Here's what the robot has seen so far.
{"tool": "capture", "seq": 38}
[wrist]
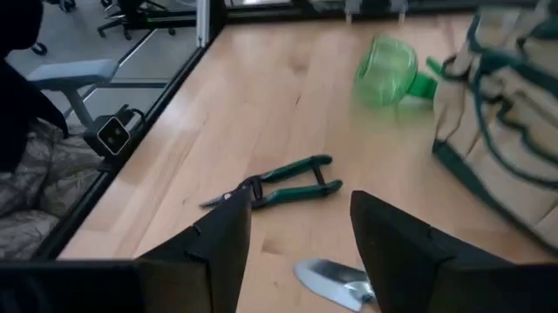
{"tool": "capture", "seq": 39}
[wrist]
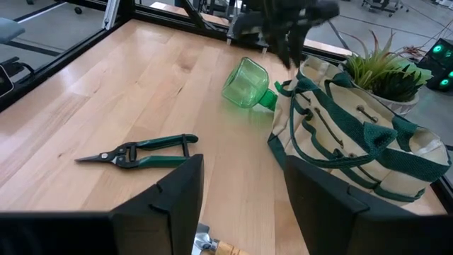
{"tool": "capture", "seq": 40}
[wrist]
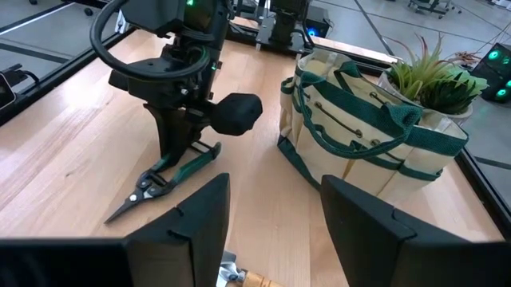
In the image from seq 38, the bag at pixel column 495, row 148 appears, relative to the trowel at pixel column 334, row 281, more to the right.
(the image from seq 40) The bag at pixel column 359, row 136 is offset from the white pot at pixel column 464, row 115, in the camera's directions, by 16.5 cm left, 2.9 cm down and 6.6 cm back.
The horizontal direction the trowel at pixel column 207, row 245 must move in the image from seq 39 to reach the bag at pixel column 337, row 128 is right.
